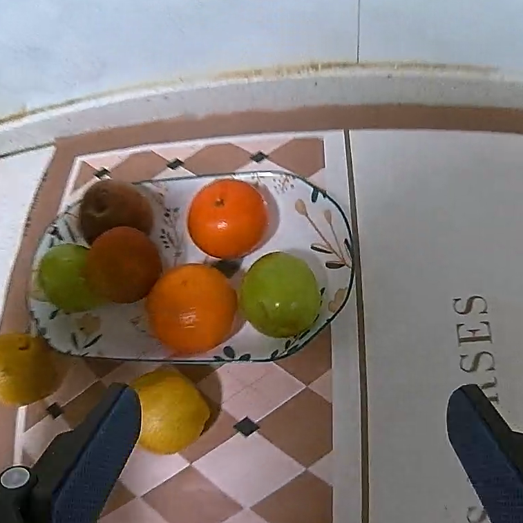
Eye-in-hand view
Q: Sliding a ruler held flat across the picture from its bottom edge upward, which of the yellow fruit at (174,409) or the green fruit at (281,300) does the ruler reach first?
A: the yellow fruit
Q: From the point of view of a person staring straight into this camera, is the yellow fruit at (174,409) toward their left or right?
A: right
Q: Seen by the camera, which item is not farther right, the green fruit at (281,300) or the yellow fruit at (174,409)?
A: the yellow fruit
